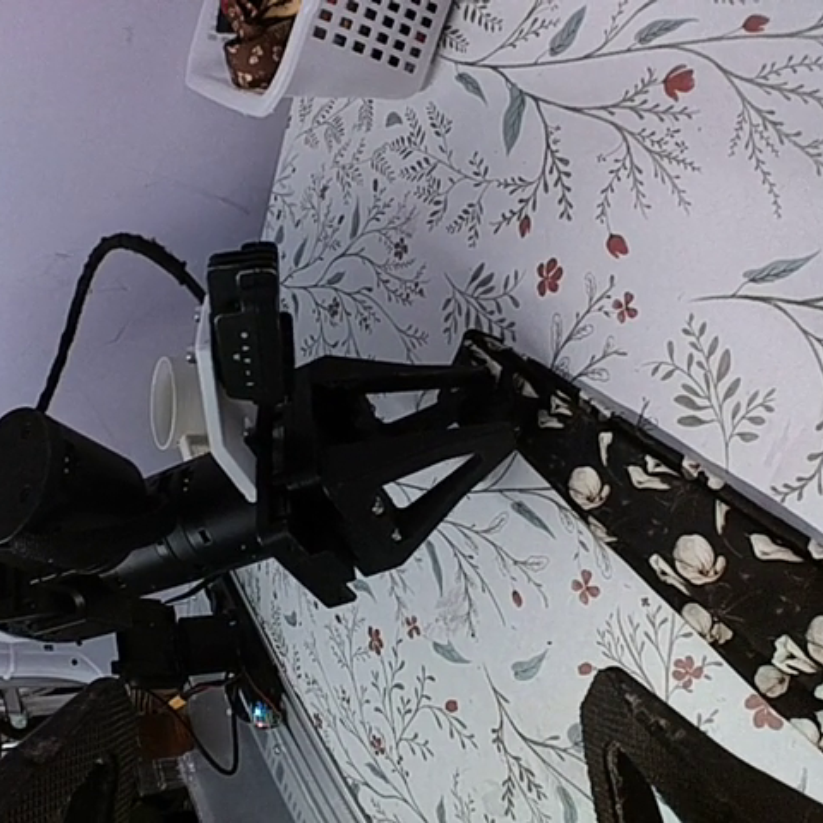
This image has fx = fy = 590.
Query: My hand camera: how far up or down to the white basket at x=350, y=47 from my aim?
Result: Up: 5.8 inches
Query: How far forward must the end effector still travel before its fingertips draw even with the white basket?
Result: 10.8 inches
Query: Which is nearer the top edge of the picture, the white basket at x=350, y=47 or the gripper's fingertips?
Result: The white basket at x=350, y=47
